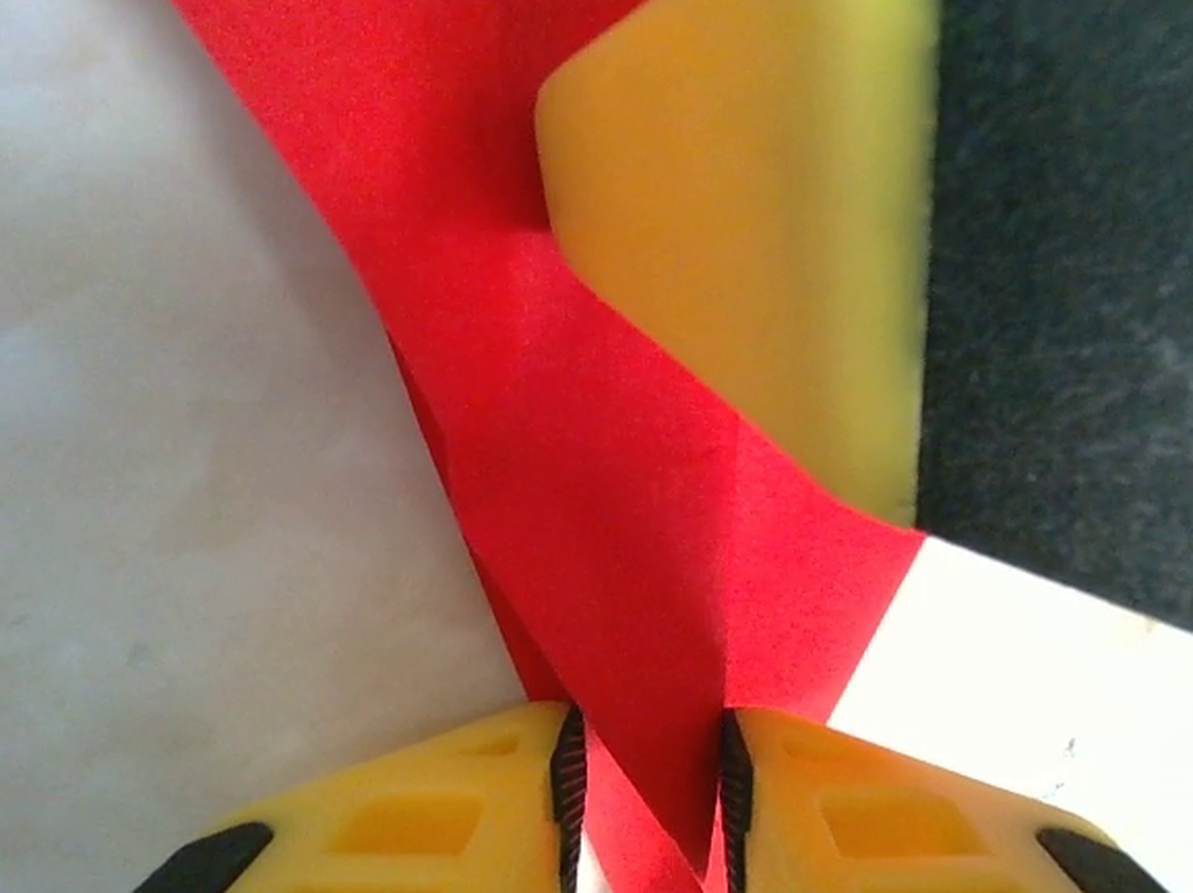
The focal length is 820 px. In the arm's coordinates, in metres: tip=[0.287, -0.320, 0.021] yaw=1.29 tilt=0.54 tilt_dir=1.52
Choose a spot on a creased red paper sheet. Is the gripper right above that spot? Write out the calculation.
Creased red paper sheet: pixel (673, 575)
Going straight down, the gripper lands at: (655, 744)
Error right in the picture ≈ 0.002 m
Error up in the picture ≈ 0.020 m
Picture right, in the arm's axes = (cos(yaw), sin(yaw)) = (cos(1.29), sin(1.29)) = (0.277, 0.961)
Picture up, in the arm's axes = (-sin(yaw), cos(yaw)) = (-0.961, 0.277)
Move = error right × picture right + error up × picture up = 0.002 × (0.277, 0.961) + 0.020 × (-0.961, 0.277) = (-0.019, 0.007) m
Goal = tip + move = (0.287, -0.320) + (-0.019, 0.007) = (0.268, -0.313) m
Length of the move = √((-0.019)² + 0.007²) = 0.02025 m
Lined up (within 0.02 m)? 0.02025 ≥ 0.02, so no
